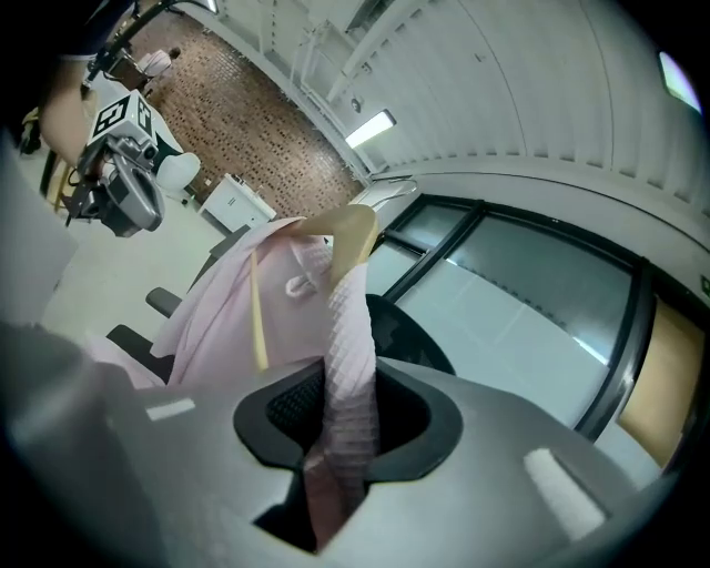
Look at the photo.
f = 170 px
> Where along the depth axis is point x=230, y=184, counting from the camera (metres)?
approximately 1.99 m
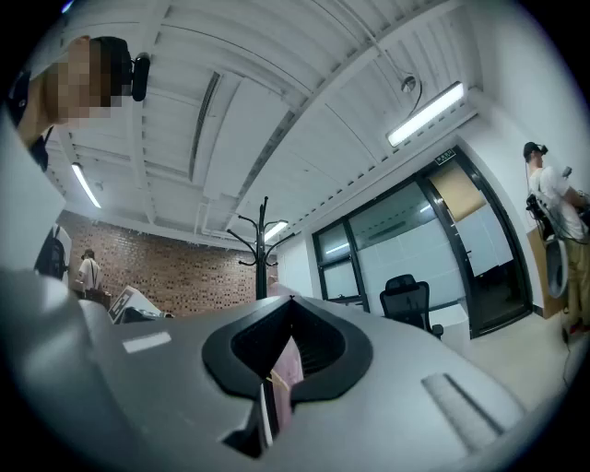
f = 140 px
> Where along the depth axis is point x=383, y=207, counting from the camera (metres)?
approximately 2.22 m
